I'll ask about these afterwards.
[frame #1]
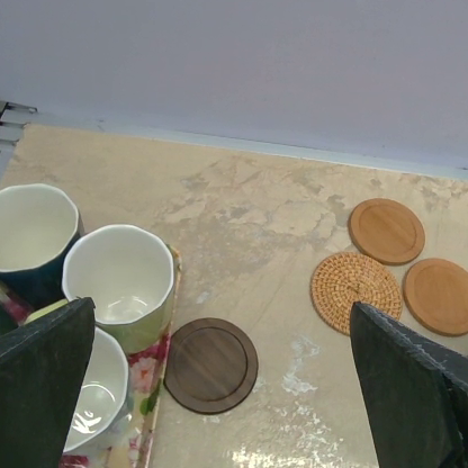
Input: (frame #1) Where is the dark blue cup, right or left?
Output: left
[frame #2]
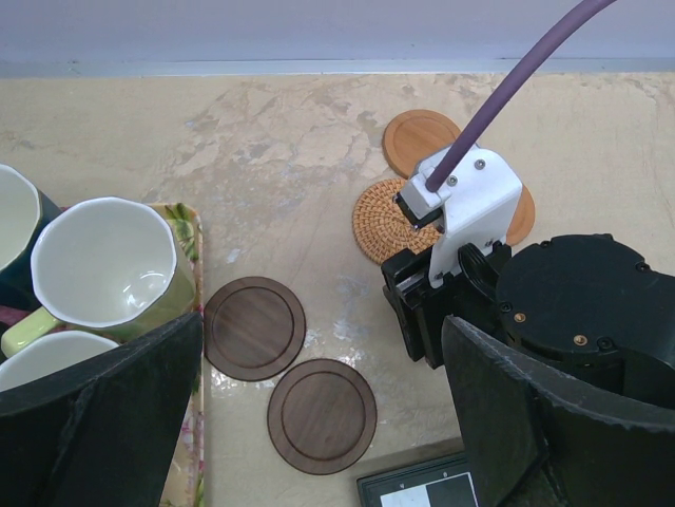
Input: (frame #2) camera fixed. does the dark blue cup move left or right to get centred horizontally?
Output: right
